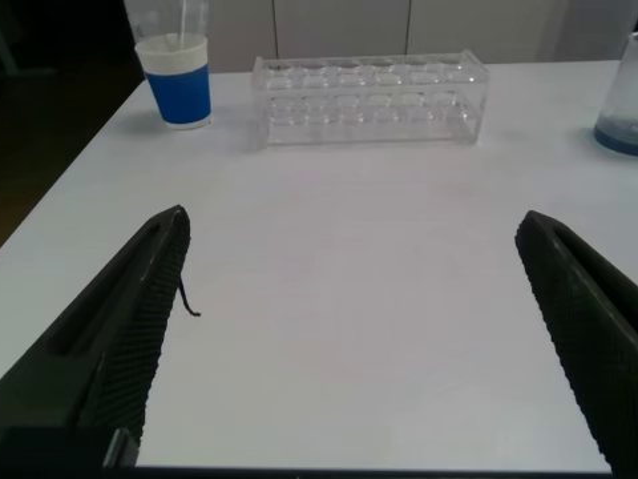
Who is nearer to the camera, point (x=569, y=423) or point (x=314, y=313)?
Answer: Point (x=569, y=423).
Checking: how far is point (x=180, y=411) from my camera right now? Roughly is fine.
Answer: 239 mm.
Please report the distance between the lens and point (x=366, y=72). Roughly is fine.
Answer: 441 mm.
is point (x=262, y=88) closer than 800 mm to the camera
Answer: Yes.
dist point (x=262, y=88) to point (x=217, y=317)? Roughly is fine.
Answer: 247 mm.
Can you tell me which is farther away, point (x=249, y=149) or point (x=217, y=317)?
Answer: Point (x=249, y=149).
Between point (x=249, y=149) and point (x=366, y=72), what's the distance? Roughly is fine.
Answer: 146 mm.
